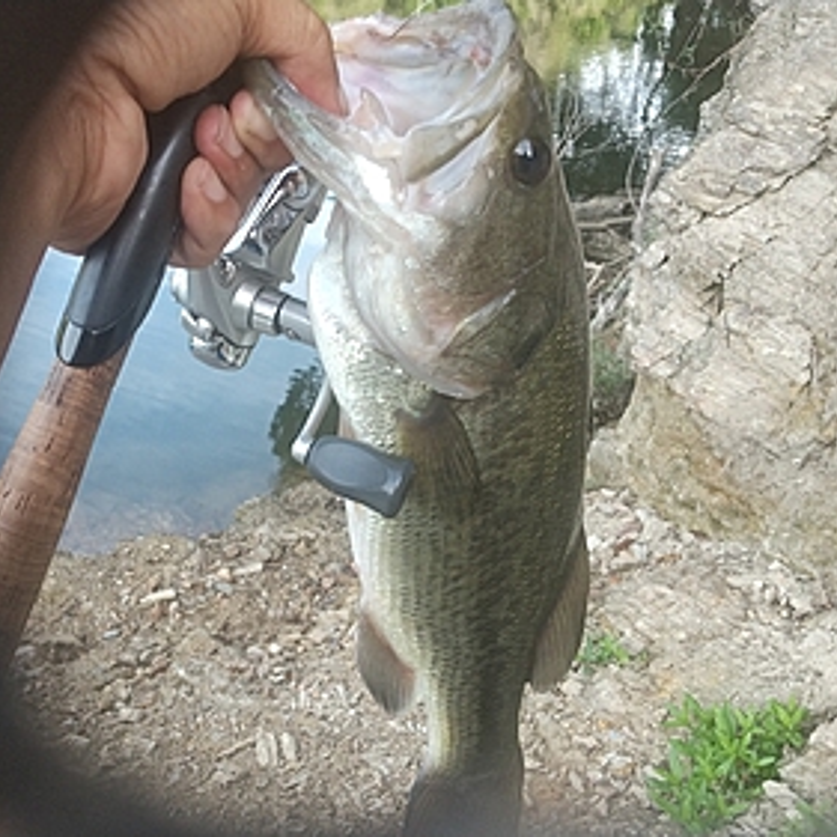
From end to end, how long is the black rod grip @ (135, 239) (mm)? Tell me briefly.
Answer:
112 mm or so.
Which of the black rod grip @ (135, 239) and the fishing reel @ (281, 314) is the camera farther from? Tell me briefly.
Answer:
It would be the fishing reel.
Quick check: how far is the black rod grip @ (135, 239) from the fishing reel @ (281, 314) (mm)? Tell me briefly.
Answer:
~109 mm
